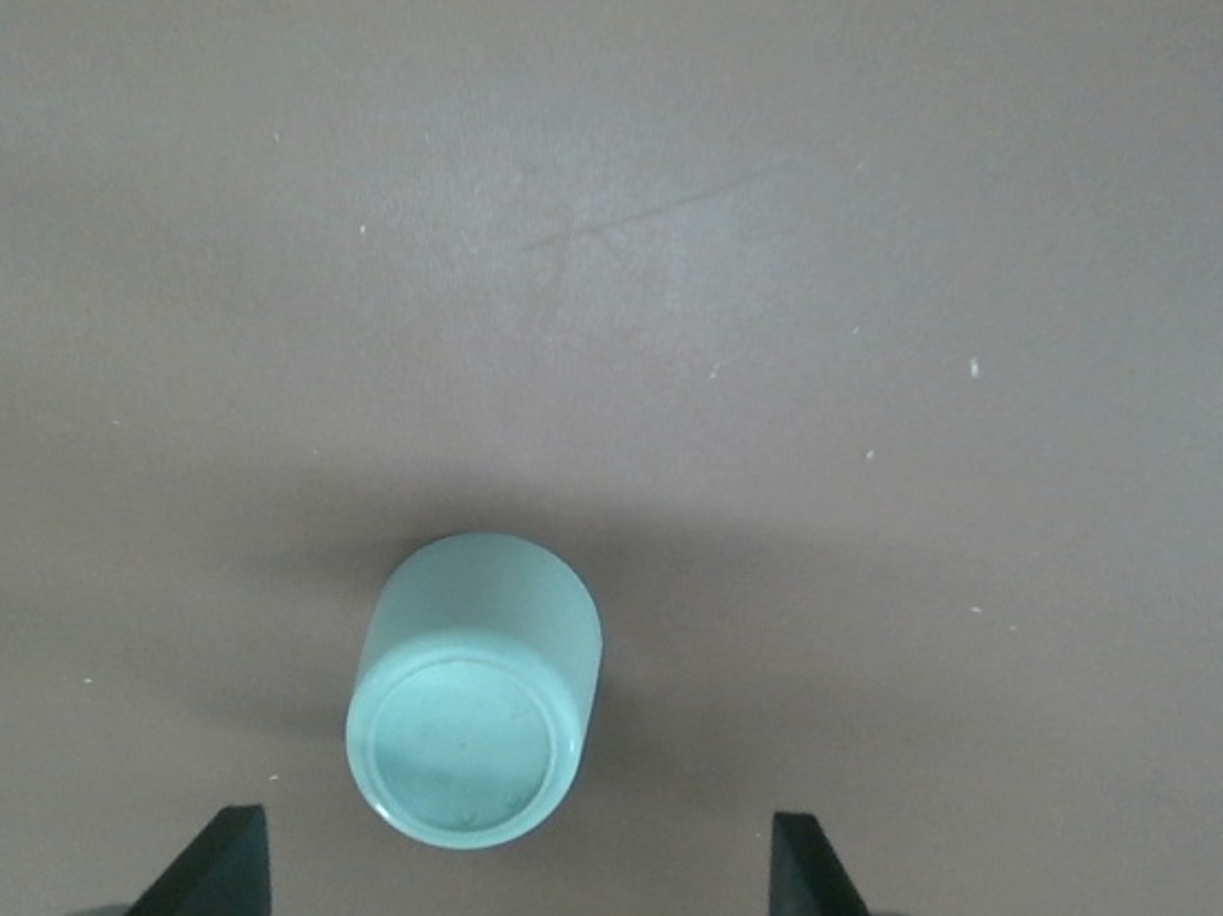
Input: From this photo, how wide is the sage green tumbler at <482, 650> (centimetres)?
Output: Around 5.6 cm
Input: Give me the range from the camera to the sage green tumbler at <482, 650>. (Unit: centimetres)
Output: Around 19.7 cm
